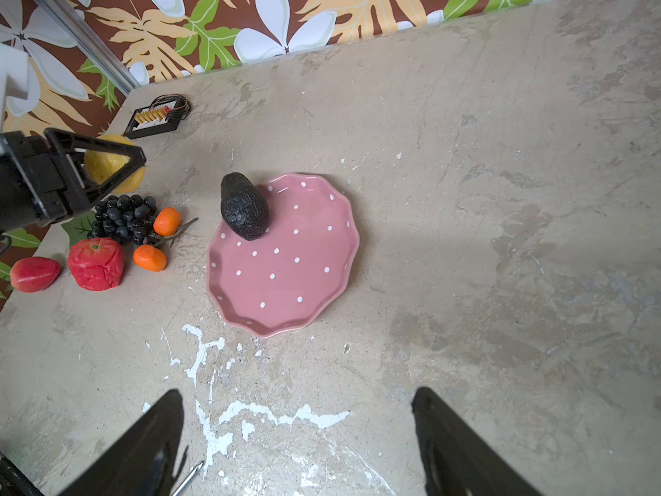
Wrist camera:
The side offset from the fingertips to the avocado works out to 0.056 m left.
